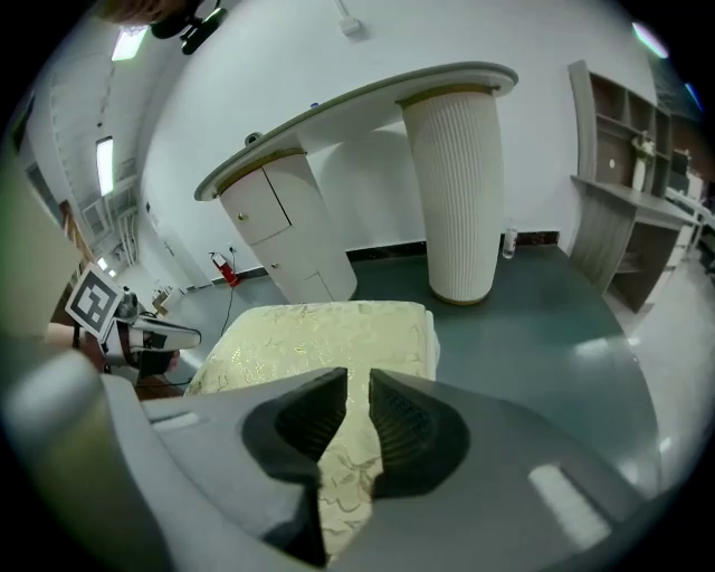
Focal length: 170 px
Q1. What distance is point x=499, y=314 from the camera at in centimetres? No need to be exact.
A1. roughly 56 centimetres

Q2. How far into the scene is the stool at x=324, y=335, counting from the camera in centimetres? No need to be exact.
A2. roughly 18 centimetres

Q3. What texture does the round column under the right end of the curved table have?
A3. It has narrow vertical ridges running down it.

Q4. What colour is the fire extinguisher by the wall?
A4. Red

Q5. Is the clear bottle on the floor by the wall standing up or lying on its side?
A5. The clear bottle is standing upright.

